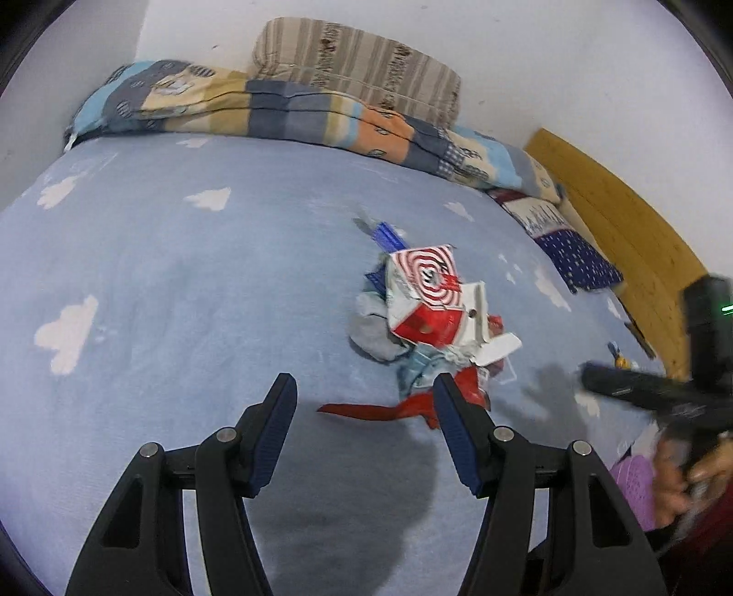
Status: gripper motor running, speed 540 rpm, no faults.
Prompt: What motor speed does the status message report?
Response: 540 rpm

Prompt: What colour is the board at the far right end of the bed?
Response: The board is a yellowish wood brown.

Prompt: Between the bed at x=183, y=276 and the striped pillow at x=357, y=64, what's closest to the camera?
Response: The bed

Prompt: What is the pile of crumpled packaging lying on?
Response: The sheet on the bed

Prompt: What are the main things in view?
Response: A bed, pillows, a patchwork cover, a pile of wrappers, gripper fingers and a hand

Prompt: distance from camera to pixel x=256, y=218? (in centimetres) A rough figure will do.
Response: Around 38 centimeters

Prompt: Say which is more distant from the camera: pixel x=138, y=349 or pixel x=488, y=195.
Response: Pixel x=488, y=195

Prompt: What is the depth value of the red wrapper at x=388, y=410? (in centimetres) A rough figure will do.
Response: Around 24 centimeters

